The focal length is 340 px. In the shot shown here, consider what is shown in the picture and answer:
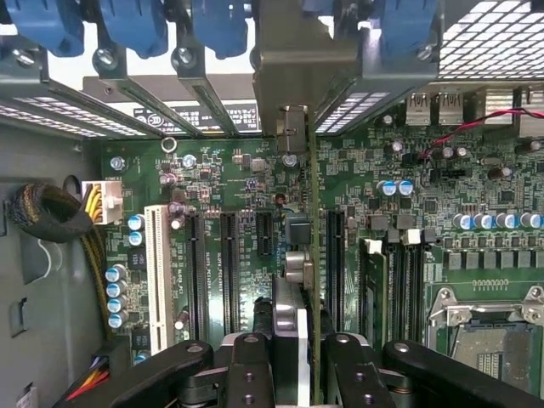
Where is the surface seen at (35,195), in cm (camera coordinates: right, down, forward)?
(-9.7, -0.5, 13.6)

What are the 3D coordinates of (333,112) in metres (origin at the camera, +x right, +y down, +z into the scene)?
(0.024, -0.037, 0.129)

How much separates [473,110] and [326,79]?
0.12 m

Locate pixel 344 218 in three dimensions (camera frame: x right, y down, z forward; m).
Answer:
(0.042, 0.006, 0.190)

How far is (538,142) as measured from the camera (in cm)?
18.5

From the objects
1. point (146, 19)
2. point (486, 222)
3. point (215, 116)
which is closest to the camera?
point (146, 19)

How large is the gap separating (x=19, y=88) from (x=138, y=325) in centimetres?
15.0

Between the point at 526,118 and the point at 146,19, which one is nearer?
the point at 146,19

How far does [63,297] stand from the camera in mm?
169

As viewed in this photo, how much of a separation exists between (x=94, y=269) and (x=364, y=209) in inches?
6.30

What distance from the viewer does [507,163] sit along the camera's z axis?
0.20 metres

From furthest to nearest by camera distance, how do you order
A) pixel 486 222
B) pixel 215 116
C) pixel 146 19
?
1. pixel 486 222
2. pixel 215 116
3. pixel 146 19

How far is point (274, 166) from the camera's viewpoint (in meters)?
0.20

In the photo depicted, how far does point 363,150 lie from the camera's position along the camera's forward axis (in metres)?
0.20

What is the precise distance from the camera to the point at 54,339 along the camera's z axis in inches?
6.35

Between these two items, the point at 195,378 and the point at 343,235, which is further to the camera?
the point at 343,235

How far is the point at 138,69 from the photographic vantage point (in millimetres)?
87

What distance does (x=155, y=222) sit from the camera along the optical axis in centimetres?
18.5

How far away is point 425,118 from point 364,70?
0.11 meters

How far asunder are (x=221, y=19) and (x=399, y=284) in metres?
0.17

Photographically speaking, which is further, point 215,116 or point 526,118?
point 526,118

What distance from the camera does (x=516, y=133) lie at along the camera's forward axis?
0.17 meters

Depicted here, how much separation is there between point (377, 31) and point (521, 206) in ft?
0.57
